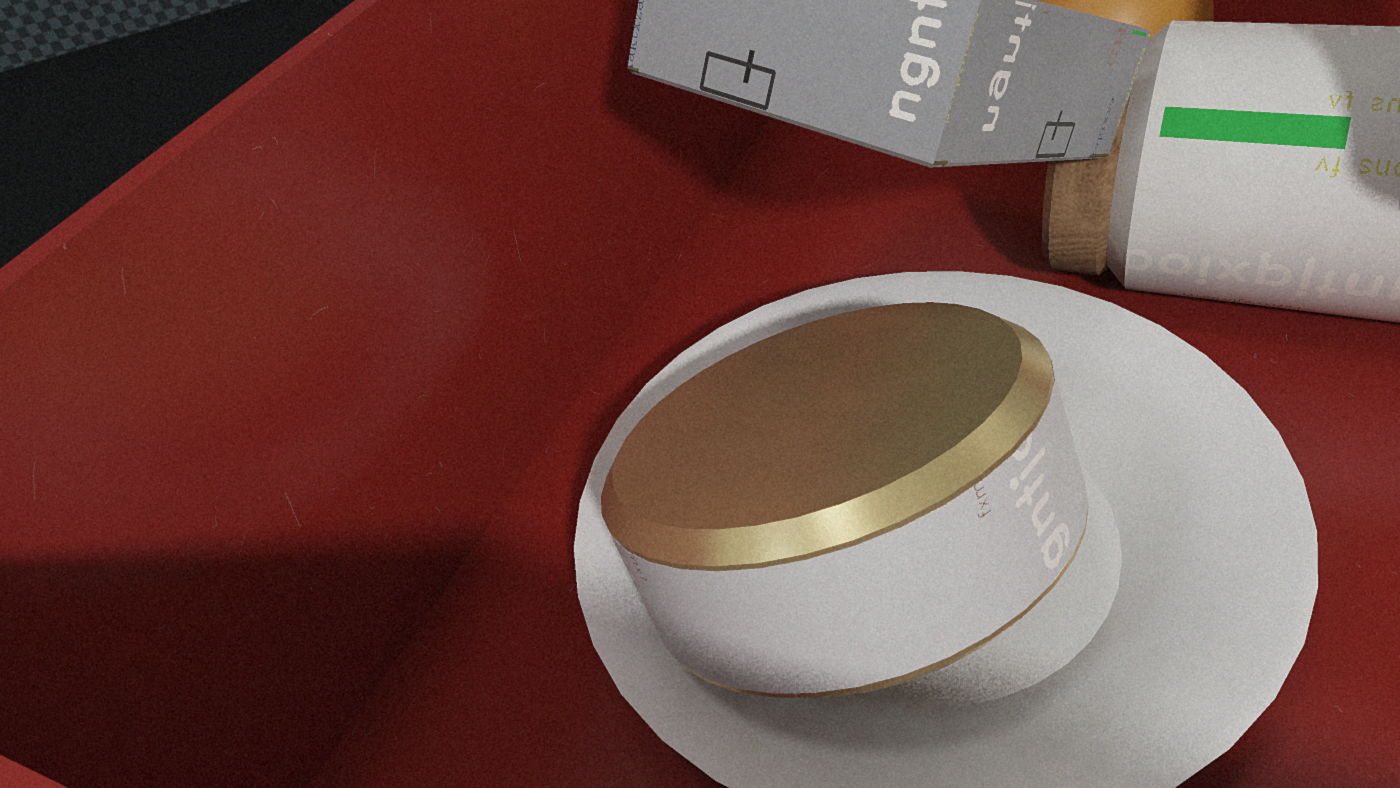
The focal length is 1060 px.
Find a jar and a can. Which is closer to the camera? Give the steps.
Jar: at (1246, 172), depth: about 22.4 cm
Can: at (850, 500), depth: about 15.7 cm
Comparison: 15.7 < 22.4
Answer: can
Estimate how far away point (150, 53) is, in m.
2.49
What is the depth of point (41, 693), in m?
0.16
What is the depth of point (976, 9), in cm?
16.0
